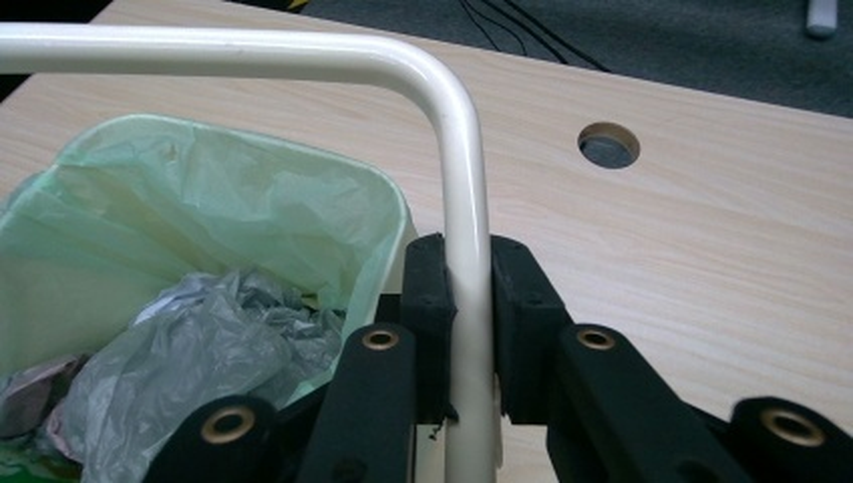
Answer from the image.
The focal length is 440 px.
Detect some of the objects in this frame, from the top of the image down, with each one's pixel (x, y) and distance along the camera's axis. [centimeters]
green plastic bag: [133, 206], 20.0 cm
gray plastic bag: [206, 339], 18.1 cm

